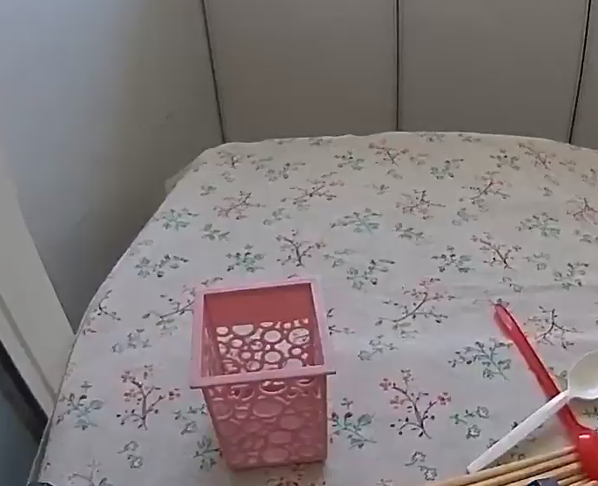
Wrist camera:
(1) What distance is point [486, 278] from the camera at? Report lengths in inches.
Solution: 19.1 inches
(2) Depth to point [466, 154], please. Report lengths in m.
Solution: 0.661 metres
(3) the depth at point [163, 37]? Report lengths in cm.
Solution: 89.0 centimetres
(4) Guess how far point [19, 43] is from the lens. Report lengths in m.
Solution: 0.506 metres
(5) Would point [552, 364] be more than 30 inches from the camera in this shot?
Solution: nope
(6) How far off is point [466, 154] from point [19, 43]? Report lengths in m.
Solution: 0.548 metres
